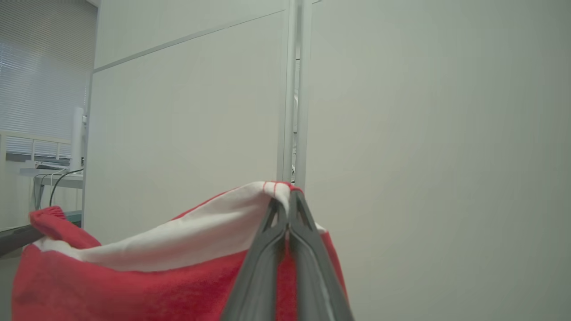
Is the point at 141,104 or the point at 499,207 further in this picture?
the point at 141,104

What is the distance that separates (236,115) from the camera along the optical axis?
0.65 metres

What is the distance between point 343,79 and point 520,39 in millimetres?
326

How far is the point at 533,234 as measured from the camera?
367 millimetres

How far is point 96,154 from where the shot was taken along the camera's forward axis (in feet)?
2.99

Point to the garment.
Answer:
[134,276]

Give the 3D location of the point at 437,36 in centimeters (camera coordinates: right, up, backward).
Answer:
(31.1, 29.0, -43.9)

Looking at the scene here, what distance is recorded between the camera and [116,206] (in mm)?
894

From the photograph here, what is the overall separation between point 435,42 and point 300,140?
13.75 inches

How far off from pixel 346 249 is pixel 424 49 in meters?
0.46

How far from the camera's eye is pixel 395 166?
474mm

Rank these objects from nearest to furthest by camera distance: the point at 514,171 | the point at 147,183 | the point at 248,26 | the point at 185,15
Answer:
the point at 514,171
the point at 248,26
the point at 185,15
the point at 147,183

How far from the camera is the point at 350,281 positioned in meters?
0.50

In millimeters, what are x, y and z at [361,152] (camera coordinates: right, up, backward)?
(174, 58, -505)

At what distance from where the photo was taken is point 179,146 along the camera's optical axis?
0.75 metres

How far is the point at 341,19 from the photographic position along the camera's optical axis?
526 millimetres

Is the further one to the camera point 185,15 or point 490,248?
point 185,15

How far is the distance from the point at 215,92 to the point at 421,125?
1.897 ft
